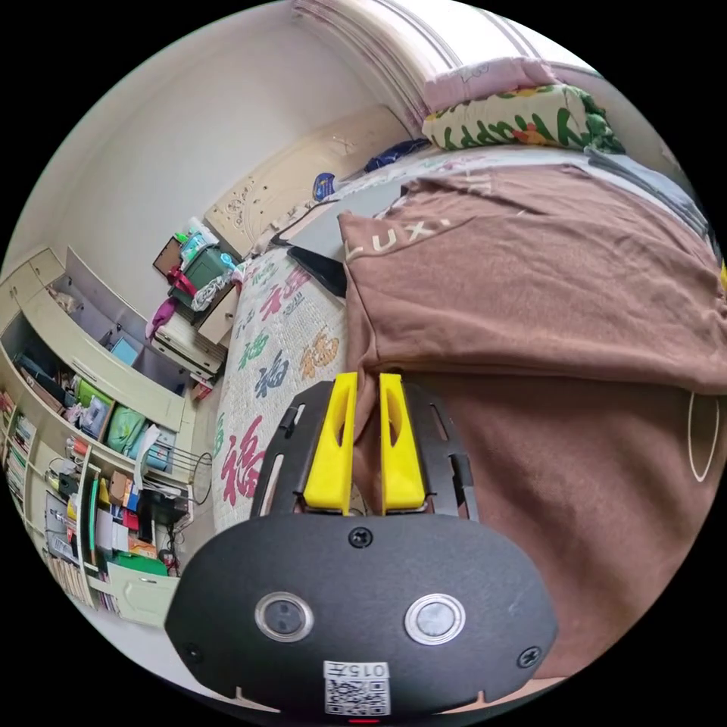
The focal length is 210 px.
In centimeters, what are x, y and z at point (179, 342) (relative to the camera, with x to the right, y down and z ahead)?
(-151.2, -23.3, 131.6)

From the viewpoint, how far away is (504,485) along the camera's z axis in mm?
95

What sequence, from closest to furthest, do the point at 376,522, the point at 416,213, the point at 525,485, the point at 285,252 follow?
the point at 376,522, the point at 525,485, the point at 416,213, the point at 285,252

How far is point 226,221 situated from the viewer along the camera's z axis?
123.8 cm

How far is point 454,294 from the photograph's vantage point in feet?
0.547

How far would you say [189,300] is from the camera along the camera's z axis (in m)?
1.267

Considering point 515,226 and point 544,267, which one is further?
point 515,226

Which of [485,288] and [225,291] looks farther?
[225,291]

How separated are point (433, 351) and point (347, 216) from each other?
0.309 metres

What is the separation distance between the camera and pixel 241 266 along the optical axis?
1.215m

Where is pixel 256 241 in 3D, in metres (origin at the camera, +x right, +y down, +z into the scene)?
(-0.890, -1.049, 1.391)

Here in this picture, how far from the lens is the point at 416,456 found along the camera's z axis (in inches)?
2.93

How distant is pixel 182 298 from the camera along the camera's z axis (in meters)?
1.235

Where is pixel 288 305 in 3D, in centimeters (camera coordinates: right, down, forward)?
(-16.1, -13.5, 40.7)

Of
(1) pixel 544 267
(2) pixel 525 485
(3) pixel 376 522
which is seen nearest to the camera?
(3) pixel 376 522

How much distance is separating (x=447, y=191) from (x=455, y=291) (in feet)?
0.986

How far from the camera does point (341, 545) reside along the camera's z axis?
0.141 ft

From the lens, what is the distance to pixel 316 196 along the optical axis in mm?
1329

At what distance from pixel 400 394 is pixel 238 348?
20.37 inches

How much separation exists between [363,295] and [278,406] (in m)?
0.168

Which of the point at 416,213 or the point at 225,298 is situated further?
the point at 225,298

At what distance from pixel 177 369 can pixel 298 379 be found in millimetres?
2588

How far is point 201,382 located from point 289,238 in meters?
1.551
